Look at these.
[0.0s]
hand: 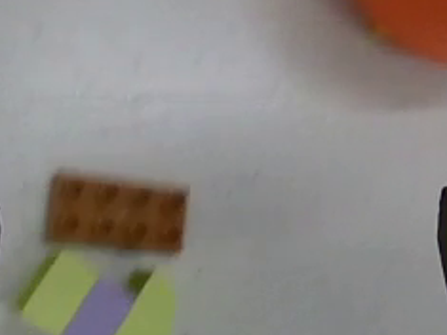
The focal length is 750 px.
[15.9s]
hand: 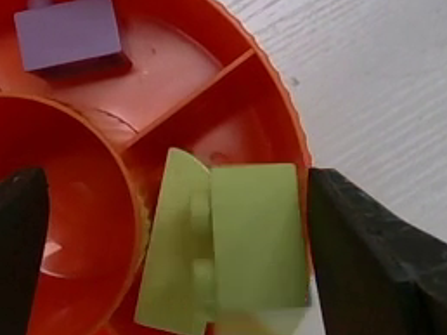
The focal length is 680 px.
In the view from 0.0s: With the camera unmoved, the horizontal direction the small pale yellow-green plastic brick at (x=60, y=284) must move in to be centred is right.
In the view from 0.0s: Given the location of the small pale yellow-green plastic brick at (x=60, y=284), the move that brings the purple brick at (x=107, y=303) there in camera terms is 1.9 cm to the left, 0.9 cm up and 0.6 cm back.
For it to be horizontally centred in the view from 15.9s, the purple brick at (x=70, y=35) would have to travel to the right.
